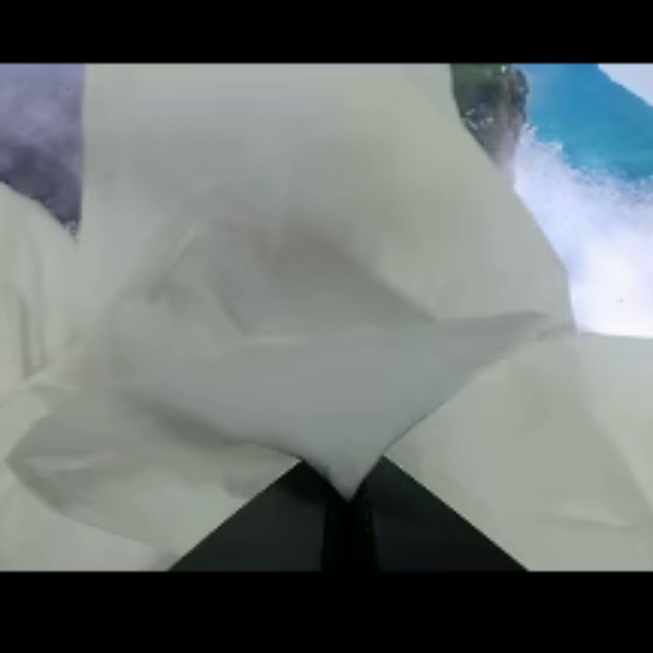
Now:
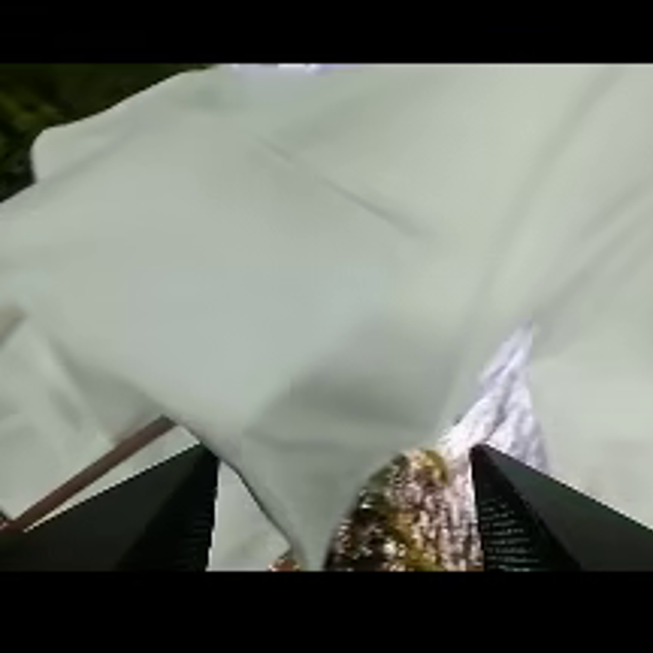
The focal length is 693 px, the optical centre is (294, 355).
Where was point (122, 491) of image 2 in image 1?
on the gripper
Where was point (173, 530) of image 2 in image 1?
on the gripper
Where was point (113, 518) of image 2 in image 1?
on the gripper
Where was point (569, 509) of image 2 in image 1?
on the gripper
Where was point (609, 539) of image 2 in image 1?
on the gripper
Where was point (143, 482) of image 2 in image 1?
on the gripper
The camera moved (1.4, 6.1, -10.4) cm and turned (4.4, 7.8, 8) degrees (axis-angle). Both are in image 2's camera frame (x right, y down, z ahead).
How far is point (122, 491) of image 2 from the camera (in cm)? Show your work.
Match in image 1: it moves with the camera, so can't triangulate
Depth ≈ 14.0 cm
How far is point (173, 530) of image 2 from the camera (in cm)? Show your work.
Match in image 1: it moves with the camera, so can't triangulate
Depth ≈ 14.8 cm
